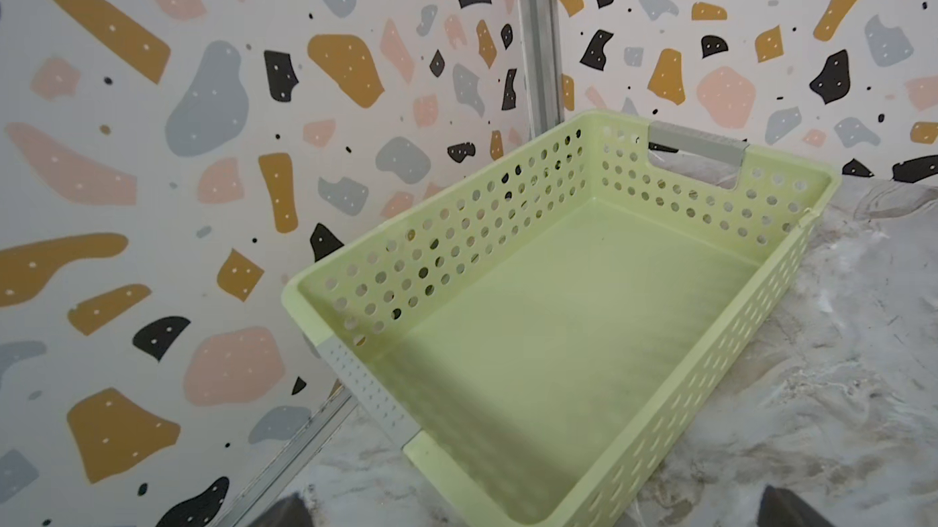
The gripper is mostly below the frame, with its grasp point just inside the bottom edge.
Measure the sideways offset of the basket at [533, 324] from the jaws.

0.1 cm right.

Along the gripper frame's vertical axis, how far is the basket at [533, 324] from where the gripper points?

9.7 cm down.

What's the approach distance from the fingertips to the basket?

21.4 cm.

